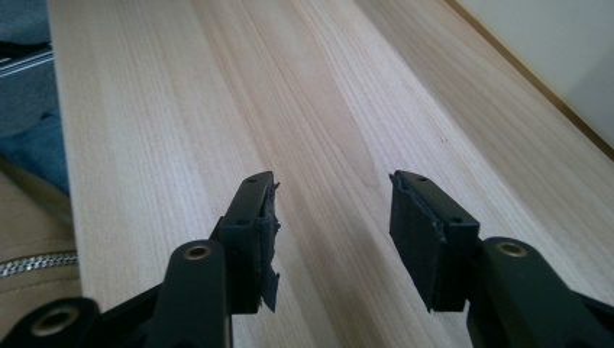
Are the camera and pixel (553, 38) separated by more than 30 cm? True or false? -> false
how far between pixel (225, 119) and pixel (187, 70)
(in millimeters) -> My estimate is 40 mm.
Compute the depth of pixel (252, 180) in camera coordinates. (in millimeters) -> Maybe 92 mm.
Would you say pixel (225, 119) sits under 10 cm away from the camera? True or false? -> false
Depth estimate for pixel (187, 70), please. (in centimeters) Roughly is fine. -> The camera is 17 cm from pixel (187, 70).
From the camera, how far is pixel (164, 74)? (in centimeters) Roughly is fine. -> Roughly 17 cm.
